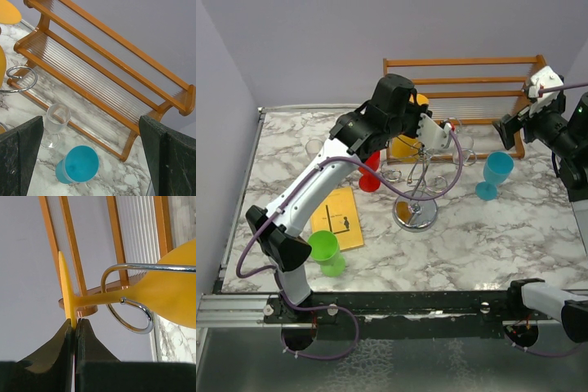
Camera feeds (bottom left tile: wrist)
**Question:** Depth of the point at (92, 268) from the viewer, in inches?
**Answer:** 22.1

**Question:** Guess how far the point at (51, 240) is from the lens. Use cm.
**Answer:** 38.0

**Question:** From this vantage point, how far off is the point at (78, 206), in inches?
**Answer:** 20.0

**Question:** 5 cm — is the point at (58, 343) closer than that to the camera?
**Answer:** nope

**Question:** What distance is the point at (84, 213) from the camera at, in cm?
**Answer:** 51.8

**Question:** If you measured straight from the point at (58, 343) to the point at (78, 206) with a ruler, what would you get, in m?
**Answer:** 0.473

